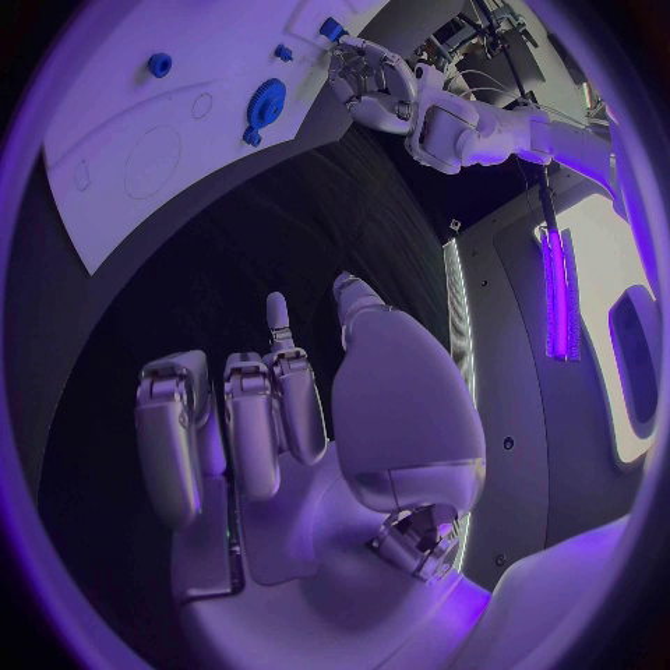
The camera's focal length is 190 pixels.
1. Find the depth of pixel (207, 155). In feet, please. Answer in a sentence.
It's 0.5 ft away.
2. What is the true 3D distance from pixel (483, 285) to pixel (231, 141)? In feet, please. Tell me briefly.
Best guess: 8.1 ft.
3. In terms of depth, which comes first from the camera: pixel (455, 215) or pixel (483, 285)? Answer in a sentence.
Pixel (483, 285) is nearer the lens.
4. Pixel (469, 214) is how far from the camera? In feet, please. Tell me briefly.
7.2 ft from the camera.
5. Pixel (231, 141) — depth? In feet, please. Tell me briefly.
Roughly 0.6 ft.
